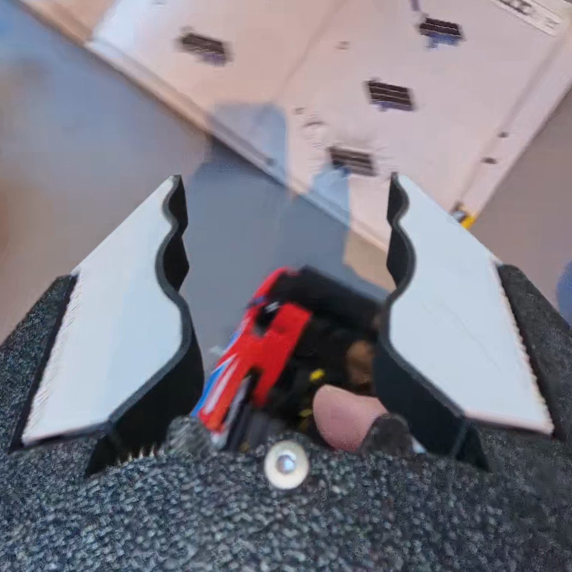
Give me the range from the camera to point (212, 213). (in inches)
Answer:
roughly 9.9 inches
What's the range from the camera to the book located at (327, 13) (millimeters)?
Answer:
roughly 214 millimeters
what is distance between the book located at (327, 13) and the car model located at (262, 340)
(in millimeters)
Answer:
roughly 199 millimeters
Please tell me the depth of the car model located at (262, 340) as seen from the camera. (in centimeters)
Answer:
roughly 21.8 centimeters
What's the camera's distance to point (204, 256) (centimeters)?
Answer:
roughly 25.6 centimeters
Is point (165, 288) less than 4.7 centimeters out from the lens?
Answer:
nope
